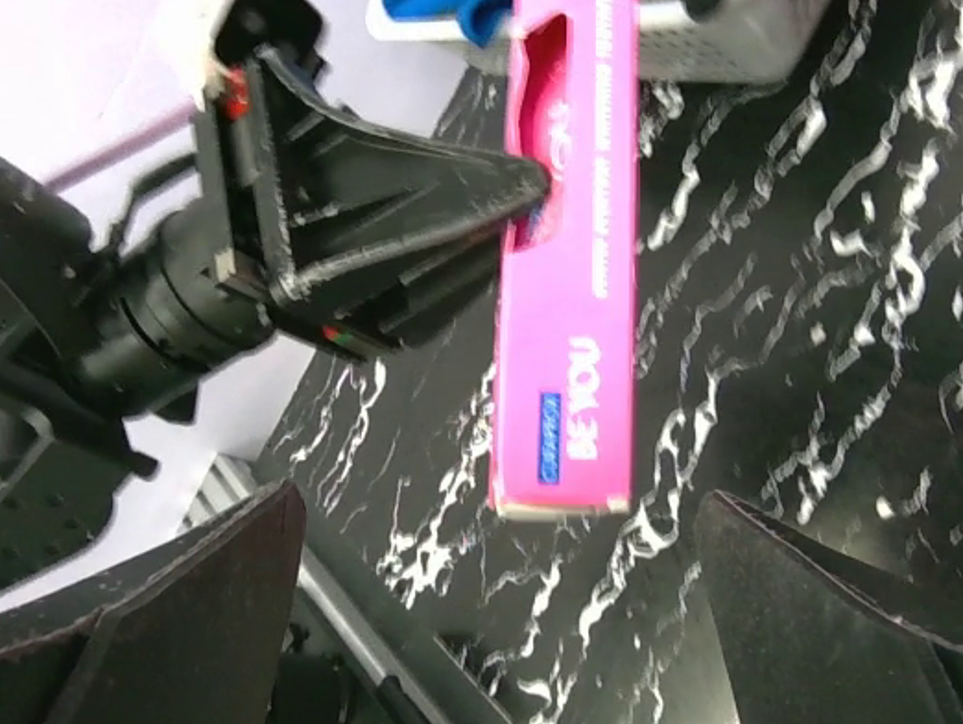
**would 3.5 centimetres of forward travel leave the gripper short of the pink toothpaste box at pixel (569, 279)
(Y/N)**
Y

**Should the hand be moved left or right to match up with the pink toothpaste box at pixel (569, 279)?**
right

